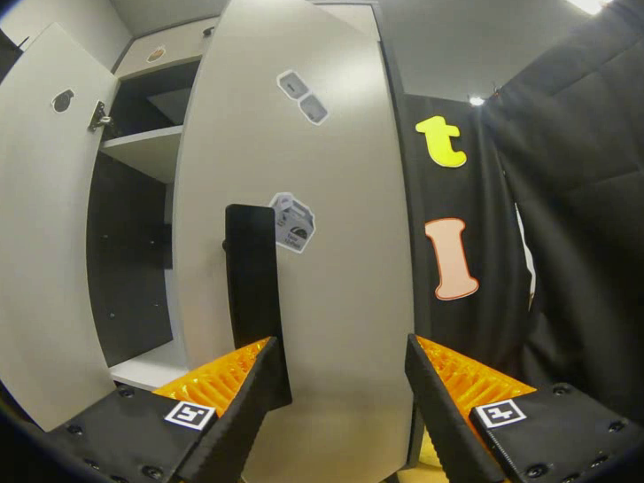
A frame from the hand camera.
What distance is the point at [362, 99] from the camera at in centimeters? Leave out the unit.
32.8
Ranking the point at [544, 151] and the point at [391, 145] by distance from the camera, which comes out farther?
point at [544, 151]
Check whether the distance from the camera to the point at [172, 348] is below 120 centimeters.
Yes
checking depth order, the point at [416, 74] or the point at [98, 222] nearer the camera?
point at [98, 222]
